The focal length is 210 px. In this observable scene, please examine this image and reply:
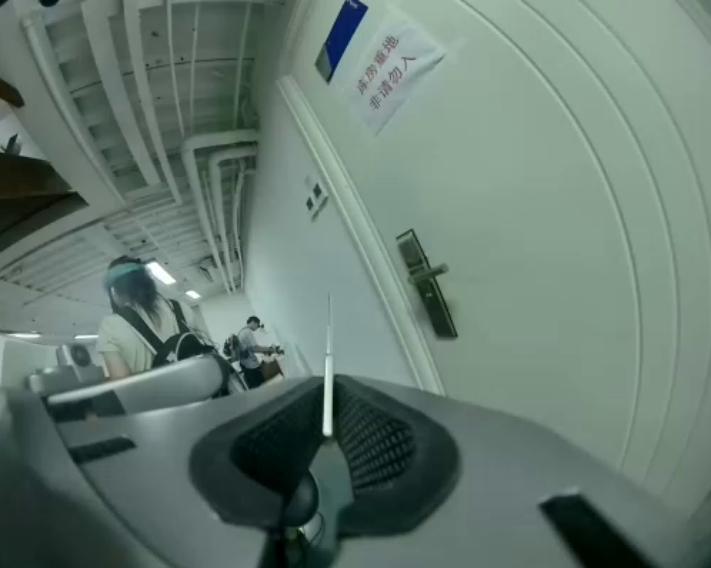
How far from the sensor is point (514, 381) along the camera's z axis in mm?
493

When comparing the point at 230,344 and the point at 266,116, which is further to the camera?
the point at 230,344

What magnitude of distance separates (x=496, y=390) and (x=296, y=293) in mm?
1422

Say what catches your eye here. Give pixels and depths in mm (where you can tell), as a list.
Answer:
- lock [429, 284]: 610 mm
- thin metal key [329, 367]

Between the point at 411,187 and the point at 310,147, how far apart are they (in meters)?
0.494

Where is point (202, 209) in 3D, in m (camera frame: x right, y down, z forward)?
(-1.368, -0.667, 1.575)

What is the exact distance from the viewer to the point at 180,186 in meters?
1.402

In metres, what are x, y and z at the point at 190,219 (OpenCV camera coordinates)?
(-1.883, -0.735, 1.985)

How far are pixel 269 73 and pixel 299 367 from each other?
2.712 metres

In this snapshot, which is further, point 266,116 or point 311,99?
point 266,116

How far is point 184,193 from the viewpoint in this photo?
5.071 ft

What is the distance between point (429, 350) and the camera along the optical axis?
72.0 cm

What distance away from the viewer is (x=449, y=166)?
43.6 centimetres

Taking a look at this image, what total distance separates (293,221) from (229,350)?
87.01 inches

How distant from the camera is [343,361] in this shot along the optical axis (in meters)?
1.403

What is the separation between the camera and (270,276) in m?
2.124

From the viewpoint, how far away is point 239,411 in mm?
65

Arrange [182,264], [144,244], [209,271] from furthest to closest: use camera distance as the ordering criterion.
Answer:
[209,271] → [182,264] → [144,244]
